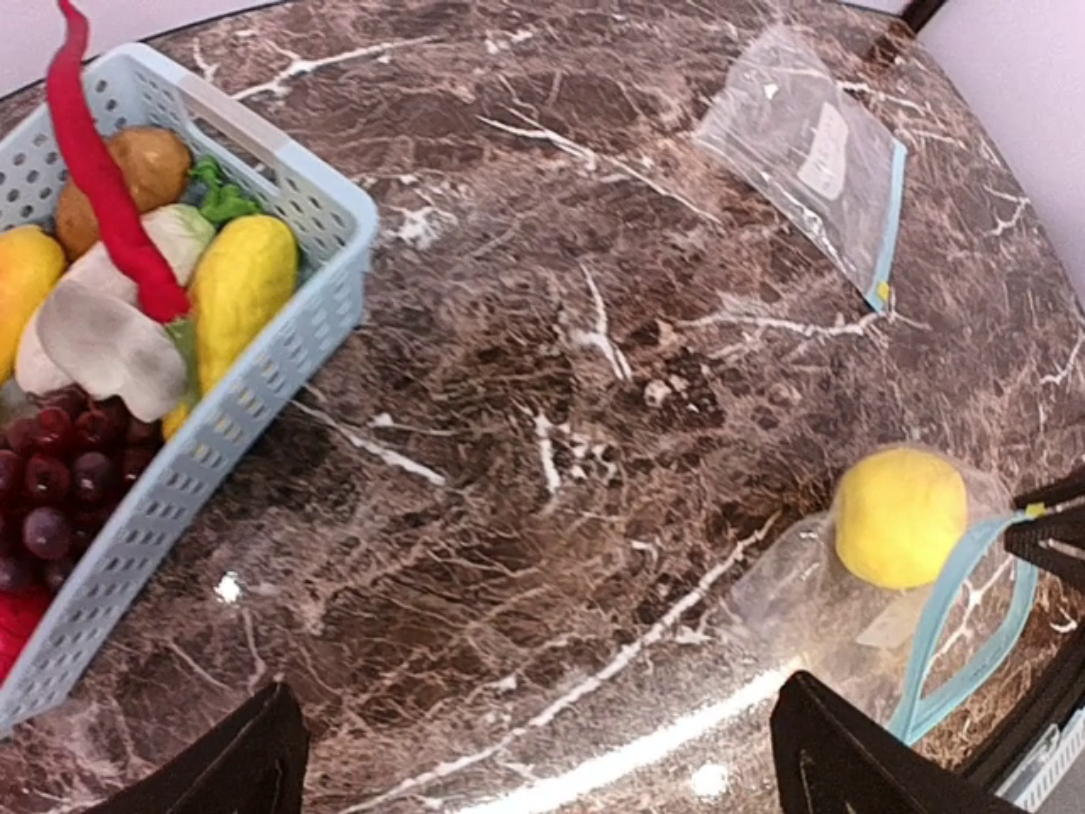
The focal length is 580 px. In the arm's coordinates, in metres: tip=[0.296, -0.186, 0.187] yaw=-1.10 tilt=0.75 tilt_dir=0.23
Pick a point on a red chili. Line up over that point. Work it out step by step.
Red chili: pixel (95, 173)
Going straight down, the gripper lands at: (458, 637)
Gap right in the image ≈ -0.181 m
Gap up in the image ≈ 0.189 m
Image right, in the arm's axes = (cos(yaw), sin(yaw)) = (cos(-1.10), sin(-1.10)) = (0.454, -0.891)
Image up, in the arm's axes = (-sin(yaw), cos(yaw)) = (0.891, 0.454)
Move = gap right × image right + gap up × image up = -0.181 × (0.454, -0.891) + 0.189 × (0.891, 0.454) = (0.086, 0.247) m
Goal = tip + move = (0.296, -0.186) + (0.086, 0.247) = (0.382, 0.061) m
Length of the move = √(0.086² + 0.247²) = 0.262 m
Lined up before the move (within 0.02 m)? 0.262 ≥ 0.02, so no
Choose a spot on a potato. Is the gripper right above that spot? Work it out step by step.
Potato: pixel (153, 156)
Going straight down, the gripper lands at: (458, 637)
Gap right in the image ≈ -0.172 m
Gap up in the image ≈ 0.224 m
Image right, in the arm's axes = (cos(yaw), sin(yaw)) = (cos(-1.10), sin(-1.10)) = (0.454, -0.891)
Image up, in the arm's axes = (-sin(yaw), cos(yaw)) = (0.891, 0.454)
Move = gap right × image right + gap up × image up = -0.172 × (0.454, -0.891) + 0.224 × (0.891, 0.454) = (0.121, 0.255) m
Goal = tip + move = (0.296, -0.186) + (0.121, 0.255) = (0.417, 0.069) m
Length of the move = √(0.121² + 0.255²) = 0.282 m
Lined up (within 0.02 m)? 0.282 ≥ 0.02, so no
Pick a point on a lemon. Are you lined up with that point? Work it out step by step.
Lemon: pixel (902, 499)
Going straight down, the gripper lands at: (458, 637)
Gap right in the image ≈ 0.208 m
Gap up in the image ≈ 0.052 m
Image right, in the arm's axes = (cos(yaw), sin(yaw)) = (cos(-1.10), sin(-1.10)) = (0.454, -0.891)
Image up, in the arm's axes = (-sin(yaw), cos(yaw)) = (0.891, 0.454)
Move = gap right × image right + gap up × image up = 0.208 × (0.454, -0.891) + 0.052 × (0.891, 0.454) = (0.141, -0.162) m
Goal = tip + move = (0.296, -0.186) + (0.141, -0.162) = (0.437, -0.348) m
Length of the move = √(0.141² + (-0.162)²) = 0.215 m
Lined up (within 0.02 m)? 0.215 ≥ 0.02, so no
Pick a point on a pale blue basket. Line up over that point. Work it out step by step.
Pale blue basket: pixel (138, 85)
Going straight down, the gripper lands at: (458, 637)
Gap right in the image ≈ -0.196 m
Gap up in the image ≈ 0.268 m
Image right, in the arm's axes = (cos(yaw), sin(yaw)) = (cos(-1.10), sin(-1.10)) = (0.454, -0.891)
Image up, in the arm's axes = (-sin(yaw), cos(yaw)) = (0.891, 0.454)
Move = gap right × image right + gap up × image up = -0.196 × (0.454, -0.891) + 0.268 × (0.891, 0.454) = (0.150, 0.296) m
Goal = tip + move = (0.296, -0.186) + (0.150, 0.296) = (0.446, 0.110) m
Length of the move = √(0.150² + 0.296²) = 0.332 m
Lined up before the move (within 0.02 m)? 0.332 ≥ 0.02, so no
